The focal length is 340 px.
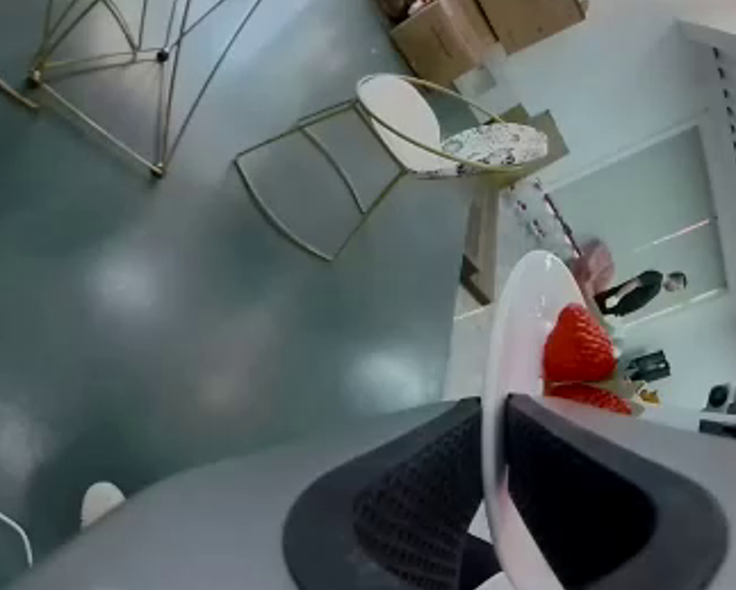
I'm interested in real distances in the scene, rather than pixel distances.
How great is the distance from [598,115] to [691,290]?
360.0 centimetres

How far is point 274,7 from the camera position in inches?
52.39

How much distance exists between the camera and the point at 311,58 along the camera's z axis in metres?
1.449

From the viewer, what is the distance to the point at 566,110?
2.830m

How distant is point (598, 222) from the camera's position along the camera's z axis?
370.2 centimetres

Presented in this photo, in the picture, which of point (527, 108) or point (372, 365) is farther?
point (527, 108)

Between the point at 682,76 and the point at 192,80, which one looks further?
the point at 682,76

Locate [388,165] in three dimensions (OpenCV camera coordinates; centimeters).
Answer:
(7.8, -63.9, 165.7)

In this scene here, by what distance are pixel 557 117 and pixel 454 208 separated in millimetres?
2097

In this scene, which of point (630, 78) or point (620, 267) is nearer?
point (630, 78)

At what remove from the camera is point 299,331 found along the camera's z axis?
1060 millimetres

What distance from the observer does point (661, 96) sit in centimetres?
226.8

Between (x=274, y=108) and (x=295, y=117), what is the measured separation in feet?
0.314

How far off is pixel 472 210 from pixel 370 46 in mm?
1427

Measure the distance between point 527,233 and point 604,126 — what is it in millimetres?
1592

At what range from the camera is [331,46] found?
1.589 metres

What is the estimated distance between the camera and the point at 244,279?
98.6 centimetres

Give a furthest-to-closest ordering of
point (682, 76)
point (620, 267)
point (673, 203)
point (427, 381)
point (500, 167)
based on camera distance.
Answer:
point (620, 267), point (673, 203), point (682, 76), point (427, 381), point (500, 167)

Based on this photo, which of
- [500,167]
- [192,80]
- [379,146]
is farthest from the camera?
[379,146]

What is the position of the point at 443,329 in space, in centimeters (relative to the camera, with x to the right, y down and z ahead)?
(33.3, 16.1, 156.7)

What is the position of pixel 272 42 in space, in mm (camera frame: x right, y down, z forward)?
(-477, -1023, 1281)

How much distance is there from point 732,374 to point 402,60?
6607mm

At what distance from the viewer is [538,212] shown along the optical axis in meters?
3.660
